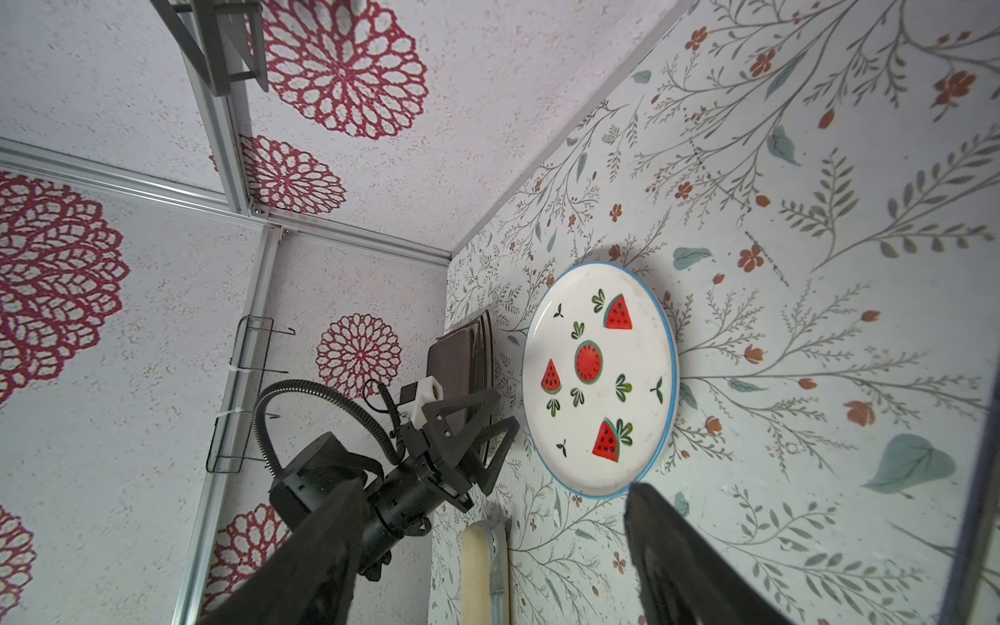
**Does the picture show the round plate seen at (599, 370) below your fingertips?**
Nope.

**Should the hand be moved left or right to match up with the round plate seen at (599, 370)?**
Right.

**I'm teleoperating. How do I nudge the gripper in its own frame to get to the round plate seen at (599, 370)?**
Right 10.5 centimeters, down 12.2 centimeters and forward 21.9 centimeters.

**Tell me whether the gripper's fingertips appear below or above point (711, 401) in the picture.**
Below.

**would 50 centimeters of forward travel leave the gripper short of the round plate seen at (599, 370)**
Nope.

